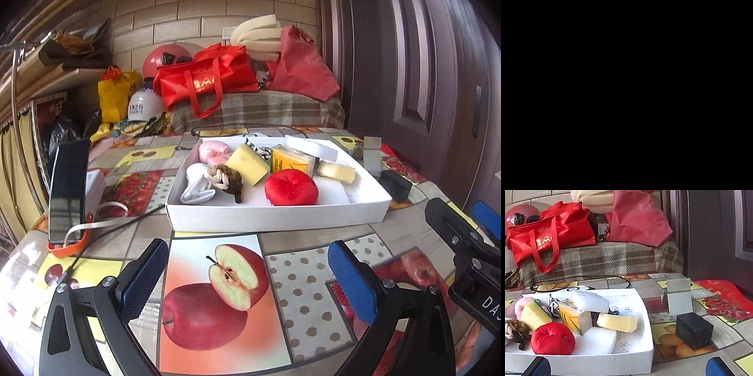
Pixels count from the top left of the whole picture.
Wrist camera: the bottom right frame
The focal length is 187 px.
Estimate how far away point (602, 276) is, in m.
0.796
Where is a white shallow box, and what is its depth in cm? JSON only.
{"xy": [570, 364], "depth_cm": 21.8}
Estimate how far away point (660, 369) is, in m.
0.247
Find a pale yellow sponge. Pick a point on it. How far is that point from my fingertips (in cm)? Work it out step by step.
Where the fingertips would meet: pixel (629, 355), depth ≈ 12.9 cm
Pale yellow sponge: pixel (617, 322), depth ≈ 29.3 cm
Ahead = object depth − fingertip depth = 29.3 − 12.9 = 16.4 cm
Right of the fingertips ≈ -1.7 cm
Down from the fingertips ≈ -0.8 cm
Total distance = √(ahead² + right² + down²) = √(16.4² + (-1.7)² + (-0.8)²) = 16.5 cm
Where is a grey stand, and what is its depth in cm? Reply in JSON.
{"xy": [679, 299], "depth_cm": 39.8}
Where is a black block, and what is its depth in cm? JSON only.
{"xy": [694, 330], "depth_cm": 27.4}
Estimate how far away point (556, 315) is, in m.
0.377
